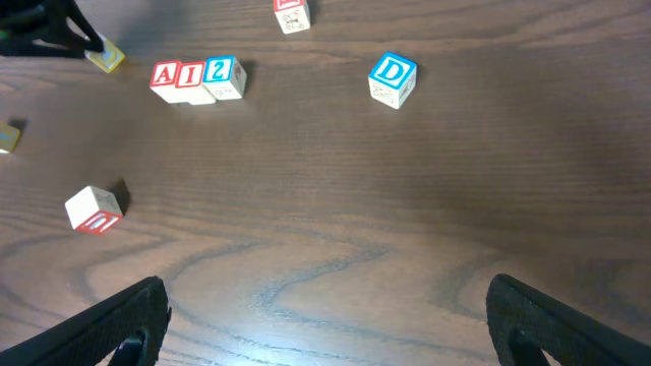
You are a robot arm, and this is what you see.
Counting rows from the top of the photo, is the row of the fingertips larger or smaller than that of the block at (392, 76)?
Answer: Larger.
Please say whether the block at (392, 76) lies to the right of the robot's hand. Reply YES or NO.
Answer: YES.
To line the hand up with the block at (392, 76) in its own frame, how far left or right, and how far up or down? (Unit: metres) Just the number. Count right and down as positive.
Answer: (0.056, -0.037)
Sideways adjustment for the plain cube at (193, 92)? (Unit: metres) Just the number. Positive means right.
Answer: -0.127
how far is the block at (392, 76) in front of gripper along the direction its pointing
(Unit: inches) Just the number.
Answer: 8.3
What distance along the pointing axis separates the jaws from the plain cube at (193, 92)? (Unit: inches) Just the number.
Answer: 10.0
